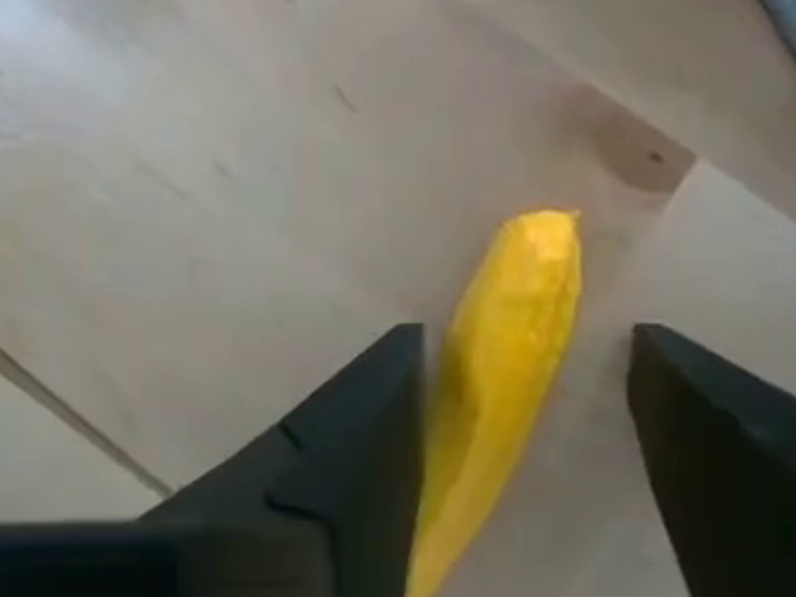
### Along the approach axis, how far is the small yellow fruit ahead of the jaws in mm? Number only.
13

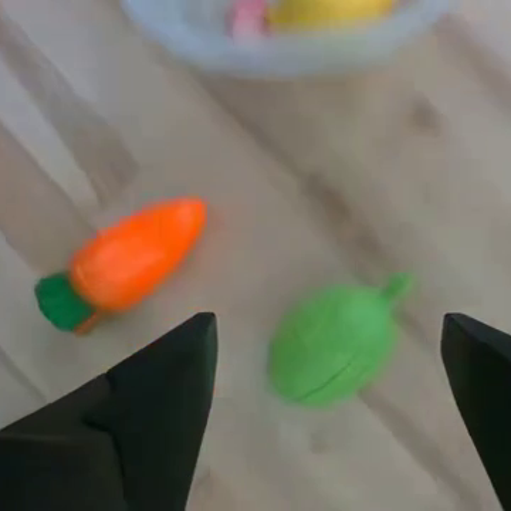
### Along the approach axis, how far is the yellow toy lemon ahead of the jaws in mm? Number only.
130

